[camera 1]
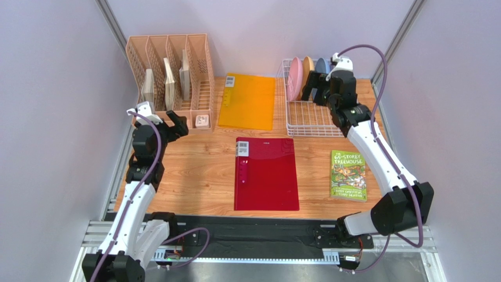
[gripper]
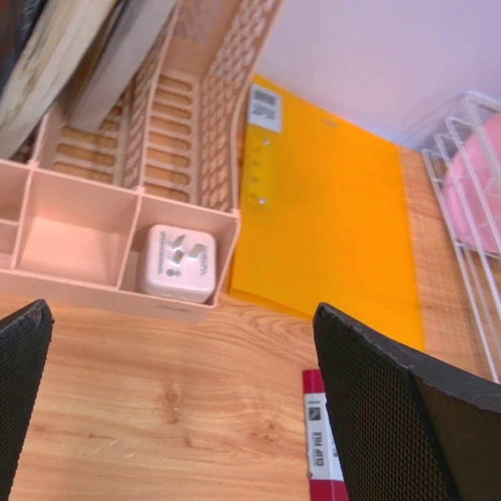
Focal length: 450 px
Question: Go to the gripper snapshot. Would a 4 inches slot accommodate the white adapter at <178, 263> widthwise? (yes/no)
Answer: yes

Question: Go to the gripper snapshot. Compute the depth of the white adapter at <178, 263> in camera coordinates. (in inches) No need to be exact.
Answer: About 14 inches.

